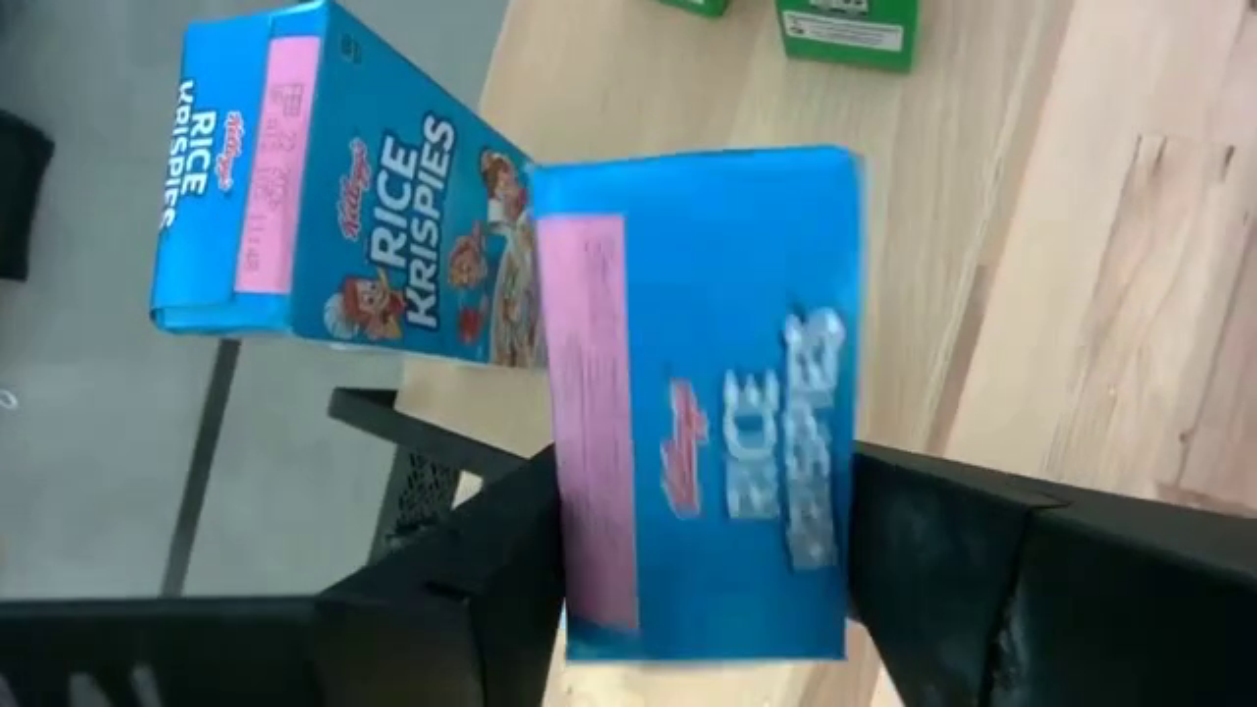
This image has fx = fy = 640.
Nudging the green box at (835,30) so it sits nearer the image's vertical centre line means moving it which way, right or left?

Left

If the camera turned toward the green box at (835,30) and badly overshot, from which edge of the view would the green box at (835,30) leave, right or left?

Left

